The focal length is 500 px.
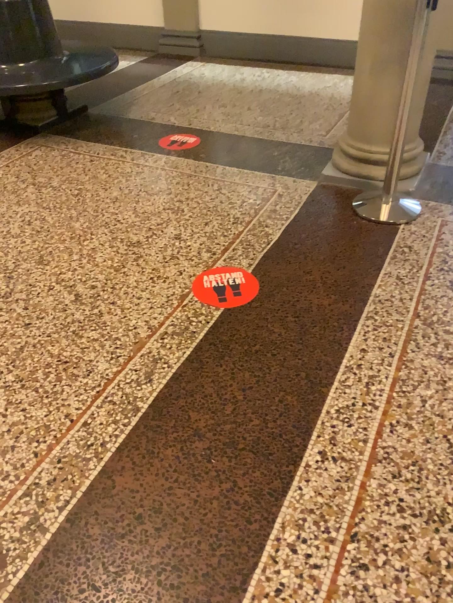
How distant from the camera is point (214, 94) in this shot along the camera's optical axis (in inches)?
176

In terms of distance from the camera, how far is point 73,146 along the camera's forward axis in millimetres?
3566

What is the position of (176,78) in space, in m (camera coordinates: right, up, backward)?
(-0.48, 2.15, -4.93)

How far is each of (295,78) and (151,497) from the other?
4.48 meters

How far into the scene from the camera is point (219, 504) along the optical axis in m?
1.41

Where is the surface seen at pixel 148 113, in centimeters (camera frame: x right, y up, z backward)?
(-63, 150, -412)

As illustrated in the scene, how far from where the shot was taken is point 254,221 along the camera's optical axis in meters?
2.66

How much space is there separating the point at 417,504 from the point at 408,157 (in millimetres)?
2304

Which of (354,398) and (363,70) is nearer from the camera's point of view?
(354,398)

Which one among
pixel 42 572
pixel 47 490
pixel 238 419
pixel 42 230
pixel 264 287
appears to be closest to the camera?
pixel 42 572

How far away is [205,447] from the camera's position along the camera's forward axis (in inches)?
61.3

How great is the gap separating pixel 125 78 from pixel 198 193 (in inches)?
106

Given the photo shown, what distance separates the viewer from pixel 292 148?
3428 millimetres

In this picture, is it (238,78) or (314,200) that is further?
(238,78)

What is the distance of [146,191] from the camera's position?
296 centimetres

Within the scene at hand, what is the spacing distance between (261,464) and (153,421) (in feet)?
1.26

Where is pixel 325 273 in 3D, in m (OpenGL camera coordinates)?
(0.45, 0.10, -2.27)

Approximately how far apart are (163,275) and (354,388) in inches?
39.8

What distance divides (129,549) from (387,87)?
241 centimetres

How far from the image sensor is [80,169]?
3.24 metres

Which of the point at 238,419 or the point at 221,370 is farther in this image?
the point at 221,370

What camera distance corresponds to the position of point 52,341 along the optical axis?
1.95m

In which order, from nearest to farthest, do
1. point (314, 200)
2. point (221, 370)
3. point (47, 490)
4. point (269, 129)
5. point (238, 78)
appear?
point (47, 490), point (221, 370), point (314, 200), point (269, 129), point (238, 78)
